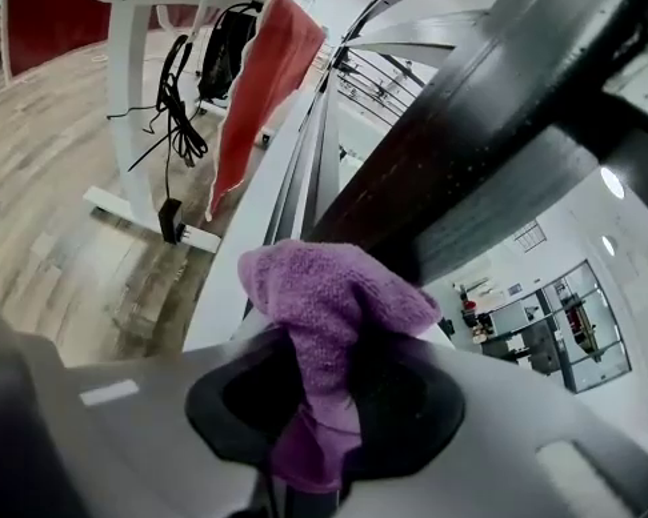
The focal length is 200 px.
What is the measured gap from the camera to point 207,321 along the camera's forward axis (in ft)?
1.617

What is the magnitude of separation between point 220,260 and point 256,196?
317 millimetres

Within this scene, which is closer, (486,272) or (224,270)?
(224,270)

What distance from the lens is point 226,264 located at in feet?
1.928

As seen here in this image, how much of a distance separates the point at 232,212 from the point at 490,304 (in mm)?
7476

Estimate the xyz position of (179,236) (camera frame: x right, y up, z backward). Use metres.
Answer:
(-0.302, 0.039, -0.366)

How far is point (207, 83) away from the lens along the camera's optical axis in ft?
2.991

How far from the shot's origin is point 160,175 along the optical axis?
2.245ft

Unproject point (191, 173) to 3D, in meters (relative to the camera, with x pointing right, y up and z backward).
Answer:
(-0.611, 0.370, -0.765)

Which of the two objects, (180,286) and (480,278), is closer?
(180,286)

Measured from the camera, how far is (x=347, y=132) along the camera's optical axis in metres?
2.210

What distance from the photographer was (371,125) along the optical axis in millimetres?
2141

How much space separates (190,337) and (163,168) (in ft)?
2.443

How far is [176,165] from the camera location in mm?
741

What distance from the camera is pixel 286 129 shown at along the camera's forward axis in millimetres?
1121

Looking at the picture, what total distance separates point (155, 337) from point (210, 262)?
292 mm

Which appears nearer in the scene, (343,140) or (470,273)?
(343,140)

